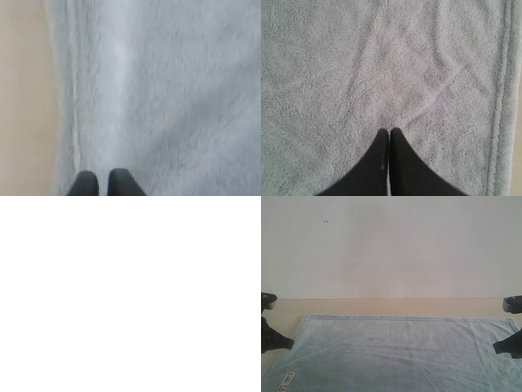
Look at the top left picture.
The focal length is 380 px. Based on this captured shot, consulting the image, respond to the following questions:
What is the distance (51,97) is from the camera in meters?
0.22

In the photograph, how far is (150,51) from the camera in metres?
0.22

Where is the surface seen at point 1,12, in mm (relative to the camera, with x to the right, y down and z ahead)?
(-78, -52, 230)

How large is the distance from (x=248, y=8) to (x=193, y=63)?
0.04 meters

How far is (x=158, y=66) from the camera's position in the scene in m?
0.21

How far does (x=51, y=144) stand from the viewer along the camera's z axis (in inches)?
8.27

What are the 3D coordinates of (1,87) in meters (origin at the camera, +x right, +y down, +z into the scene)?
(-0.076, -0.006, 0.220)

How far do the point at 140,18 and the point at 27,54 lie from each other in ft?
0.23

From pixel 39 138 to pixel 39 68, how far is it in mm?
42

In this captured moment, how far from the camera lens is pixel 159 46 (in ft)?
0.71

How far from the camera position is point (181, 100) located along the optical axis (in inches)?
8.29

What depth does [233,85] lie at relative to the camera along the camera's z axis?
0.21 meters

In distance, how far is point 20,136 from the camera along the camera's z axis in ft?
0.70

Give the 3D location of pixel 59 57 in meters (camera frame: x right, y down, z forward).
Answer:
(-0.041, -0.024, 0.220)

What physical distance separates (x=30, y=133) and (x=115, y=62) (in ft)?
0.20

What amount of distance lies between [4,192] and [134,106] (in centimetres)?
8.6

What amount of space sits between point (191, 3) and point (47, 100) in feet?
0.33

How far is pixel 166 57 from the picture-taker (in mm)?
216
